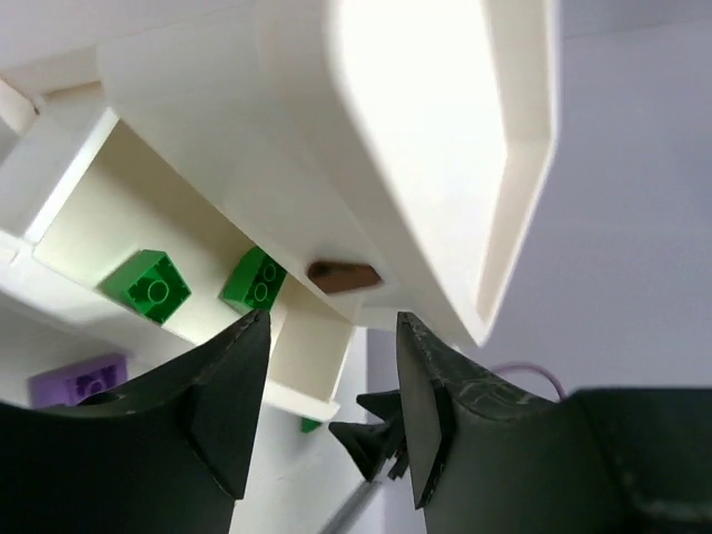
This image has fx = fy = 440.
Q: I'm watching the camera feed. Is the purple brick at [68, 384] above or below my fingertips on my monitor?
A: Below
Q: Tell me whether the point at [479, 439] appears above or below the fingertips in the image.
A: Below
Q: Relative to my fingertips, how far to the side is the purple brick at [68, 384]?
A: Left 18 centimeters
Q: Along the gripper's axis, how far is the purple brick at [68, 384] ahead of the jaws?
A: 4 centimeters
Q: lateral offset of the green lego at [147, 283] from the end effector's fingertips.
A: Left 10 centimeters
